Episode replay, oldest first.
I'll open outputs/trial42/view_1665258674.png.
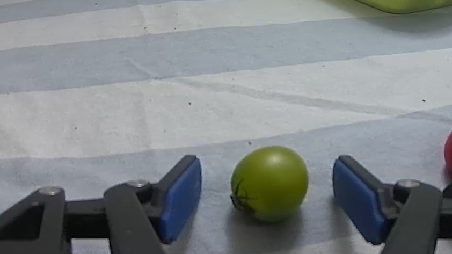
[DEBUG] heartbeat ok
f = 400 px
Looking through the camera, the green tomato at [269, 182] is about 13.7 cm away.
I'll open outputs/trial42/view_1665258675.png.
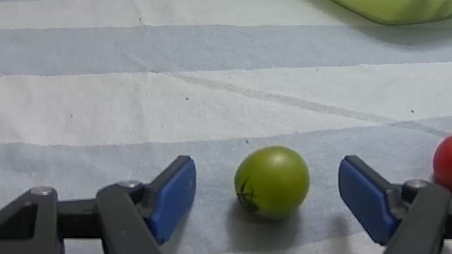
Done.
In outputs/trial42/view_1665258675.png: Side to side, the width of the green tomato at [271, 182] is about 2.7 cm.
